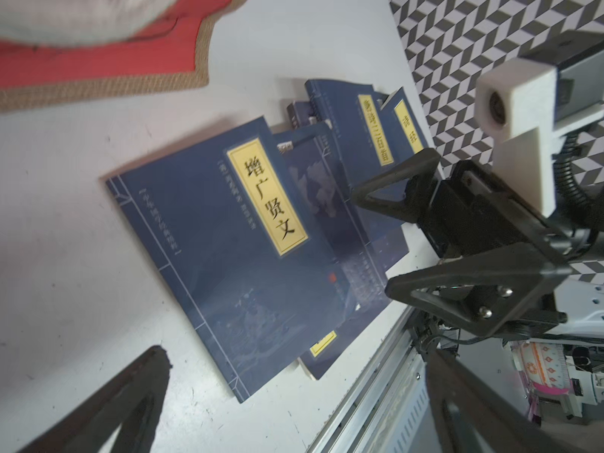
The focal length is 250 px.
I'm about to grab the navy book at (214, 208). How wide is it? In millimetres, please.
133 millimetres.
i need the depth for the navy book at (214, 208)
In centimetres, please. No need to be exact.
21 centimetres.
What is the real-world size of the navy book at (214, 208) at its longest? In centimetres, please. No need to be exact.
19 centimetres.
